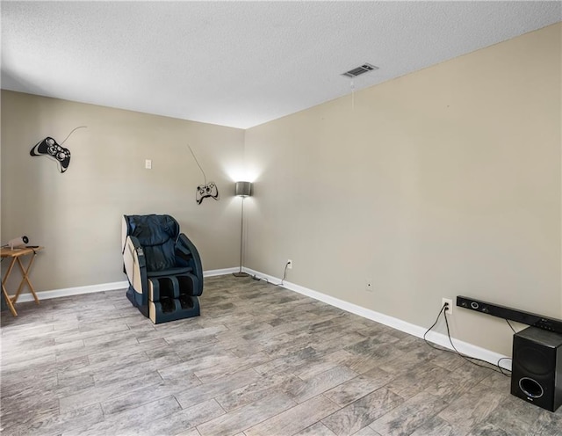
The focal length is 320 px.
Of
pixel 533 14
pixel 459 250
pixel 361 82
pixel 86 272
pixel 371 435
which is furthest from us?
pixel 86 272

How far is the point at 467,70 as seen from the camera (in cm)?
256

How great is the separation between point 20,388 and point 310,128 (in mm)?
3656

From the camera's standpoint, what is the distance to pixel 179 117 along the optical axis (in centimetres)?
465

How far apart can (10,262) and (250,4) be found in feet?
12.5

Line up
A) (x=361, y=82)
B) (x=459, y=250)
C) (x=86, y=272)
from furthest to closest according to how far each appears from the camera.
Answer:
(x=86, y=272)
(x=361, y=82)
(x=459, y=250)

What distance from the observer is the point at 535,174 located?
2.21 metres

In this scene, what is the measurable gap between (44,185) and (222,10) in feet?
10.5

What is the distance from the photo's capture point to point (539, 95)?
86.4 inches

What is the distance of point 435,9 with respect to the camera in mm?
1973

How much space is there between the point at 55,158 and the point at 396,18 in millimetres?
3972

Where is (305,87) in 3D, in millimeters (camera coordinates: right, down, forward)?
(256, -1385, 3350)

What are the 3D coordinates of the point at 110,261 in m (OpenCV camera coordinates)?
(-2.30, 0.58, 4.24)

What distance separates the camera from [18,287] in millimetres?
3678

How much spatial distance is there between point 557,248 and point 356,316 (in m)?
1.87

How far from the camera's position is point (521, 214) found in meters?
2.28

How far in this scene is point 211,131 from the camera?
502 cm

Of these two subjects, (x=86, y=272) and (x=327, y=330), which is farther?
(x=86, y=272)

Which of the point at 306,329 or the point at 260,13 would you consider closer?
the point at 260,13

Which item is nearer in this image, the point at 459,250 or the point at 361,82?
the point at 459,250

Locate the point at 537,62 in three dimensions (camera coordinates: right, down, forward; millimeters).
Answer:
(1794, -1083, 2203)

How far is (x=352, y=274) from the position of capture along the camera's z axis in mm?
3533

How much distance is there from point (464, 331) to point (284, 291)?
2265 mm
